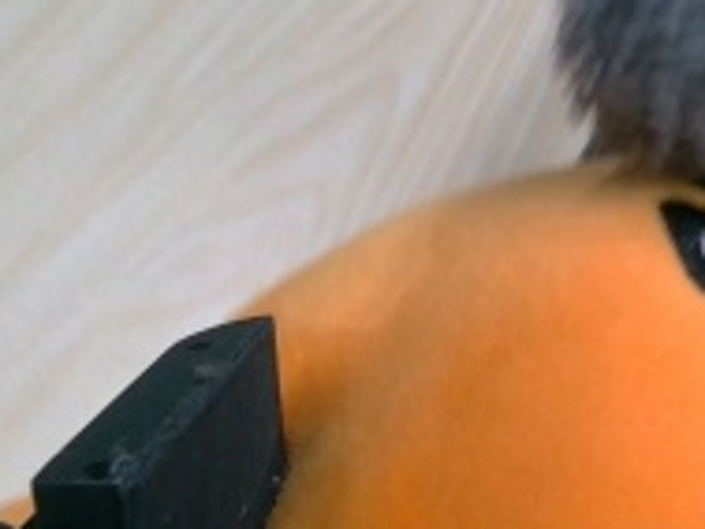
[request] Is the camera closer to the surface at column 587, row 273 than to the surface at column 165, row 411?
[reply] no
[request] How far does the surface at column 229, row 363 sit from the orange plush at column 553, row 422?
[reply] 37 millimetres
[request] From this vantage point, how far off is the orange plush at column 553, row 422?
[reply] 93 millimetres
[request] Next, the distance between the surface at column 471, row 124 and the surface at column 236, row 523.
[reply] 192 millimetres
[request] The surface at column 229, row 363 or the surface at column 471, row 124: which one is nearer the camera?
[reply] the surface at column 229, row 363
[request] Which sits in front relative to the camera, the surface at column 550, row 322 or the surface at column 304, row 5?
[reply] the surface at column 550, row 322
